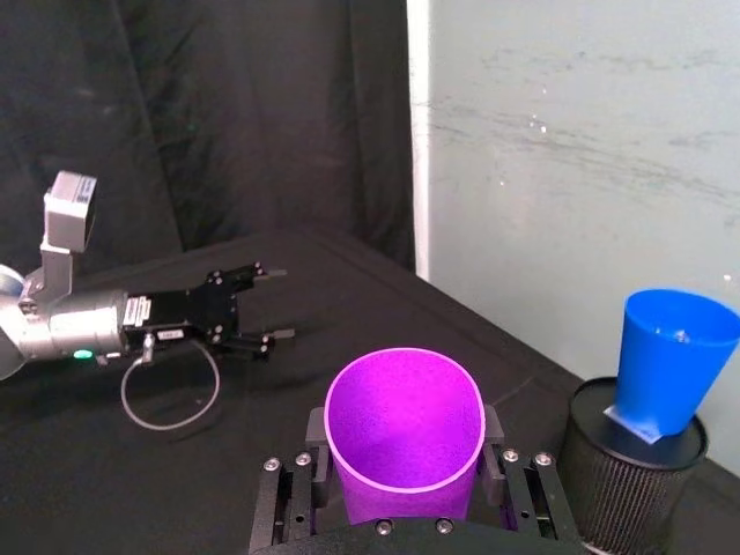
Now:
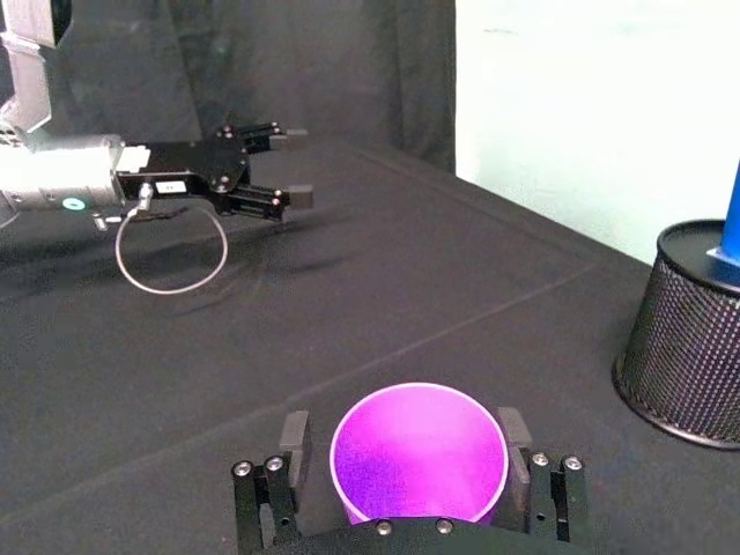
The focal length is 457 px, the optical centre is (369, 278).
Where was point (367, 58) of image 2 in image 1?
[331, 155]
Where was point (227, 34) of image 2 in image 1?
[203, 140]
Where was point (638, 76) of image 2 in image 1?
[567, 185]
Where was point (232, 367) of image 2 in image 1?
[231, 497]
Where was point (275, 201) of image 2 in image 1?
[263, 348]
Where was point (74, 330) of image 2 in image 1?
[79, 461]
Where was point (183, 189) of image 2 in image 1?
[181, 335]
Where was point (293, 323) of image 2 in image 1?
[280, 447]
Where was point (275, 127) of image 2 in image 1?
[258, 268]
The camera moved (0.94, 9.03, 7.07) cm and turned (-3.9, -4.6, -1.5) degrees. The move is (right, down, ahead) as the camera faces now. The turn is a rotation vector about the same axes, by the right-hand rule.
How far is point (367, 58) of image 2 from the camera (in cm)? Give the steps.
Same point in image 1: (331, 155)
Lens distortion: small
Without the rotation = (331, 155) rotated by (3.9, 4.6, 1.5) degrees = (371, 121)
Parallax in y = 121 - 58 = 63 px
Pixels from centre = 121 - 278 = -157 px
Depth = (focal length * move down - pixels from centre * move ahead) / parallax = (457 * 9.03 - (-157) * 7.07) / 63 = (4126.71 - (-1109.99)) / 63 = 5236.7 / 63 = 83.1 cm
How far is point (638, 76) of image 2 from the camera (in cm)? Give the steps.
Same point in image 1: (567, 185)
Lens distortion: small
Without the rotation = (567, 185) rotated by (3.9, 4.6, 1.5) degrees = (619, 154)
Parallax in y = 154 - 76 = 78 px
Pixels from centre = 154 - 278 = -124 px
Depth = (focal length * move down - pixels from centre * move ahead) / parallax = (457 * 9.03 - (-124) * 7.07) / 78 = (4126.71 - (-876.68)) / 78 = 5003.39 / 78 = 64.1 cm
